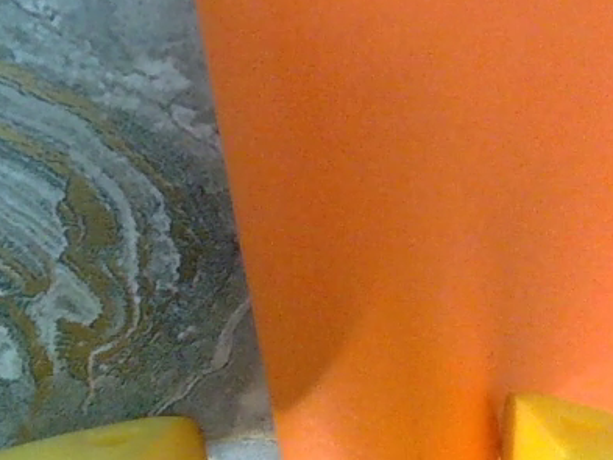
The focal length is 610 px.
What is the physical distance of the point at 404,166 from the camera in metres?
0.08

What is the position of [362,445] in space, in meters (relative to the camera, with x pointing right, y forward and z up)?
(0.009, 0.096, -0.033)

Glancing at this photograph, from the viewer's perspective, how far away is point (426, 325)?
92 millimetres

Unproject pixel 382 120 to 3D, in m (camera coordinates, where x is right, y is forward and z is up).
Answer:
(0.010, 0.080, 0.015)

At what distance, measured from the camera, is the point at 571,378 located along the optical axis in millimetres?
102

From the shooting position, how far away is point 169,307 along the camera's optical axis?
85mm

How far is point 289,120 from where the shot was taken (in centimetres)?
7.8

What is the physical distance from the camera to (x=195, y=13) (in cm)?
7.3

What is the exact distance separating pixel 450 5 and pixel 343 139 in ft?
0.07

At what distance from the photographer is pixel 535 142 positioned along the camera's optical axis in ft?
0.28

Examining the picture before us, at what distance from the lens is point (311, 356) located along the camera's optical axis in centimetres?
9.0

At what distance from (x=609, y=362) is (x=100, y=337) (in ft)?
0.27

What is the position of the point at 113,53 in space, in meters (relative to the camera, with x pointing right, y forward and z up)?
(-0.023, 0.073, 0.021)

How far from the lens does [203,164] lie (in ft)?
0.26

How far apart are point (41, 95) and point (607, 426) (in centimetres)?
8.0

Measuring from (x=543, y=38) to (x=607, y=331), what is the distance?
0.05 m

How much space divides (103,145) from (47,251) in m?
0.02

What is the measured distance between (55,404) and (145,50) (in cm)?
5.0
